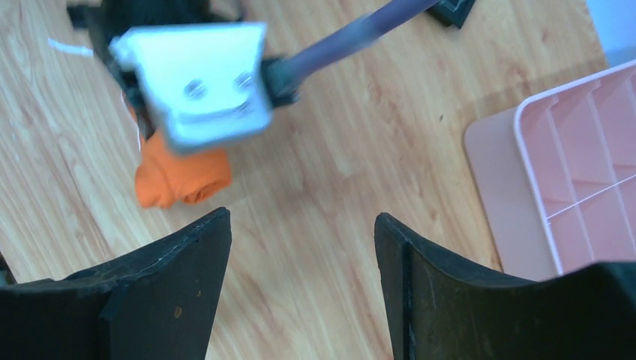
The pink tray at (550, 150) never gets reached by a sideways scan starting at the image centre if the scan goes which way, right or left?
left
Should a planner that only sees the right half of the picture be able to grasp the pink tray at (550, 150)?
yes
